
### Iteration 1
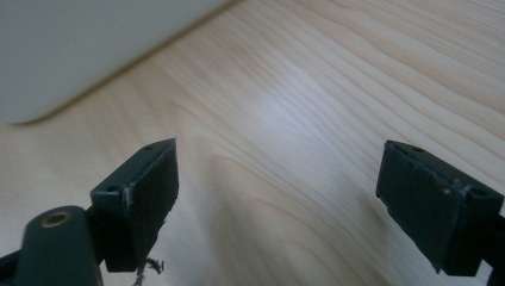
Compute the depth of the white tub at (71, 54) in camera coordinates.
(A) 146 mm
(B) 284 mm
A

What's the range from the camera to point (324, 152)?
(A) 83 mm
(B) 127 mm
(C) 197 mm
B

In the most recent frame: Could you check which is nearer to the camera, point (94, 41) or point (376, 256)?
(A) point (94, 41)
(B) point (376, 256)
B


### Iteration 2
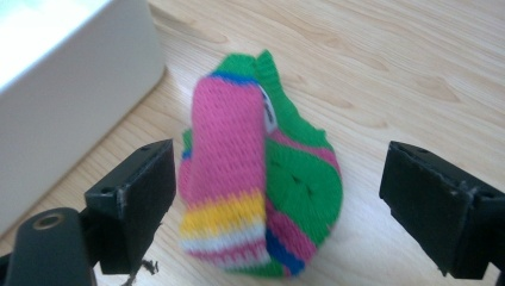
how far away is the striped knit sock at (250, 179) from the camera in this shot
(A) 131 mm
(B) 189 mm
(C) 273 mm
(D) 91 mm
A

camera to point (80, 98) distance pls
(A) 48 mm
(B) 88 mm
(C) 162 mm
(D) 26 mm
C

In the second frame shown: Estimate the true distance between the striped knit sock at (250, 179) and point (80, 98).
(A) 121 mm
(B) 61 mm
A

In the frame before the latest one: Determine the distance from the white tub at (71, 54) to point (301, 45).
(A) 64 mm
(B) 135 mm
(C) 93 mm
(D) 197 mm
B

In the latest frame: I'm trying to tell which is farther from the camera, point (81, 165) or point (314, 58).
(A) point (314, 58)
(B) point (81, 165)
A

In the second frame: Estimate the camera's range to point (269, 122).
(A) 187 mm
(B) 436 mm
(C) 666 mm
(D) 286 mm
A

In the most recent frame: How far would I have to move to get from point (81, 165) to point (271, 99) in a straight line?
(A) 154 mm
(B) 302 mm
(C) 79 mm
A

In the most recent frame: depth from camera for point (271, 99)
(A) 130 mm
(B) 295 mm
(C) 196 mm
C

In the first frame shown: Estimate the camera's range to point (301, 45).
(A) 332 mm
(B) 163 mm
B

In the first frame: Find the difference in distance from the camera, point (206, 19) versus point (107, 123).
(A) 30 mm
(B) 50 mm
A

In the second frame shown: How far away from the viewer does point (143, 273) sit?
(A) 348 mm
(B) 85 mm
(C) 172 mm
C

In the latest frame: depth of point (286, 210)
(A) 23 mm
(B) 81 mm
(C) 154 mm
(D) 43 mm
C

